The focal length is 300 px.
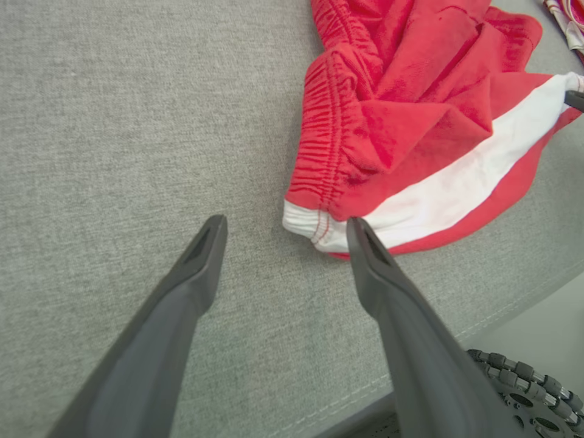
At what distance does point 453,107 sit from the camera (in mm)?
126

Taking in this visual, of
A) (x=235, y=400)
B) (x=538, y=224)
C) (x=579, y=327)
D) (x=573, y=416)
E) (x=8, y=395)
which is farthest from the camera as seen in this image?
(x=579, y=327)

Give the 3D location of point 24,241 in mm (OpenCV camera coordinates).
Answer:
(-97, 8, 100)

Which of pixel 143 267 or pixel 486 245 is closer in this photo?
pixel 143 267

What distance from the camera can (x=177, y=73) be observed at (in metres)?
0.138

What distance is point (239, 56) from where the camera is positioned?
0.505 ft

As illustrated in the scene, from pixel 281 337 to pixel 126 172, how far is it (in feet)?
0.322

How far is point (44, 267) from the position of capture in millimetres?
101

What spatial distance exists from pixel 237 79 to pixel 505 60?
0.207 m

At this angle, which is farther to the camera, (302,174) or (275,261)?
(275,261)

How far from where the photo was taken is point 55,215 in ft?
0.346

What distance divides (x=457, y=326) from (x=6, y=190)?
0.756 feet

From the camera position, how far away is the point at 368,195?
11.8 cm

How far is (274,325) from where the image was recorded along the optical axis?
132 millimetres

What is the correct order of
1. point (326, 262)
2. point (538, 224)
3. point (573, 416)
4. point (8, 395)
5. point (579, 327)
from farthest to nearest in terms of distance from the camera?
1. point (579, 327)
2. point (573, 416)
3. point (538, 224)
4. point (326, 262)
5. point (8, 395)

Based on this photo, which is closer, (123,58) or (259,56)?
(123,58)

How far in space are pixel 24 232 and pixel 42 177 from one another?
22 millimetres

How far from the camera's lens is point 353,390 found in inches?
5.71

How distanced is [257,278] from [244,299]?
10mm

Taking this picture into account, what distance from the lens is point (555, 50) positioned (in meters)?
0.332

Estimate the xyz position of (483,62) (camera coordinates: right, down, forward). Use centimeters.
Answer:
(12.6, -10.3, 19.1)

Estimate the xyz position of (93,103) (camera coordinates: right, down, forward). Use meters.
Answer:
(-0.086, -0.050, 0.120)
